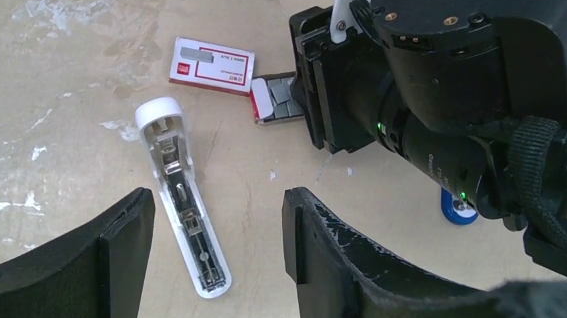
Should the end effector go left or right so it's aligned with the red-and-white box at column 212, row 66?
A: right
B: left
B
Is the red-and-white box still farther away than 42 cm along the line the tool tip is pointing?
A: Yes
B: No
B
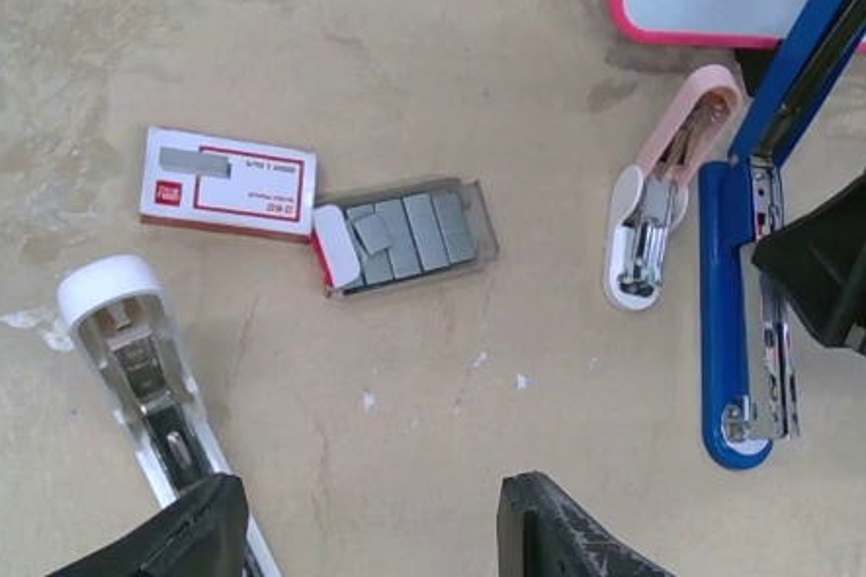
Should the end effector go left or right so it's aligned with the red-and-white box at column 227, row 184?
A: right
B: left
B
Is the small pink stapler still farther away than 10 cm along the line the tool tip is pointing?
A: No
B: Yes
B
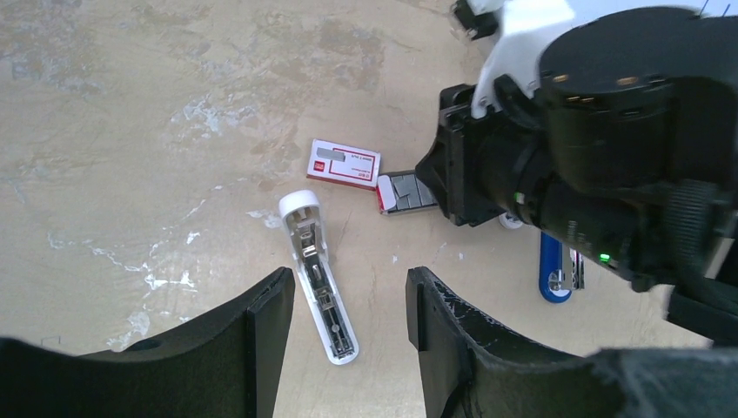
Should the end effector go left or right so it's aligned with the red-and-white box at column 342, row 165?
A: right
B: left
B
Is the red-and-white box still farther away than 37 cm along the line the tool tip is pointing?
A: Yes
B: No
B
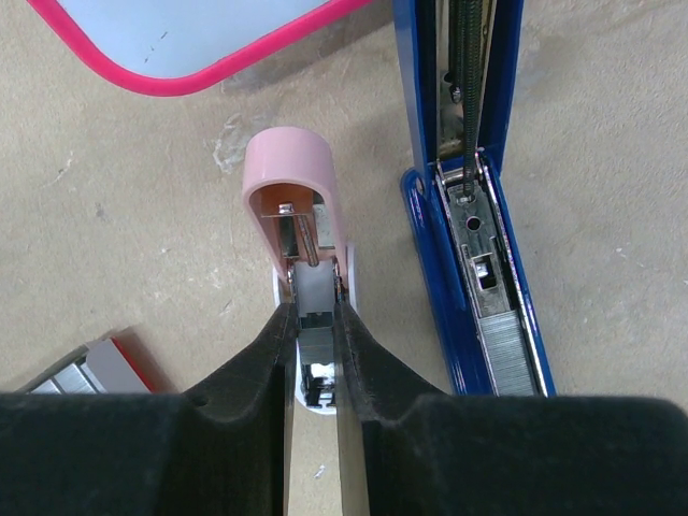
Should the end effector go left or right so it's aligned with the blue stapler?
A: left
B: right
B
